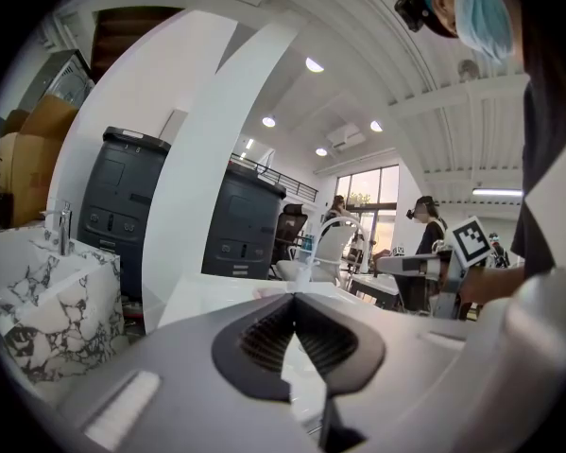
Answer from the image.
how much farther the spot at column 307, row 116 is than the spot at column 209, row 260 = 4.01 metres
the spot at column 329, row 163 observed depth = 6.55 metres
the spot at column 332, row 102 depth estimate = 3.84 metres
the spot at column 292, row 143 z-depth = 6.04 metres
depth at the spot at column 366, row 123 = 4.12 metres
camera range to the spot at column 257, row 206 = 0.90 metres
